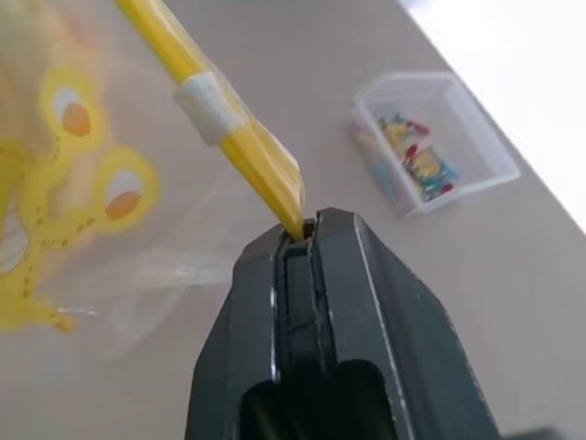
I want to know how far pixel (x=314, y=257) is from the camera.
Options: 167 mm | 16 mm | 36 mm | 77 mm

77 mm

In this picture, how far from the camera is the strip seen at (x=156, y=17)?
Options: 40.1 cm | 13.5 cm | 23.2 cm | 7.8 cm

7.8 cm

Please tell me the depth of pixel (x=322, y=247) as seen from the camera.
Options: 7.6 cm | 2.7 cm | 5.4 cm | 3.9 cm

7.6 cm

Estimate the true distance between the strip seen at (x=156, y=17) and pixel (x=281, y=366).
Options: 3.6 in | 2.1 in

2.1 in

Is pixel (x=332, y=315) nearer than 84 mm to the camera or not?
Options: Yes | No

Yes

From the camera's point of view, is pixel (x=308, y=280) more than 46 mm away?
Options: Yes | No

Yes

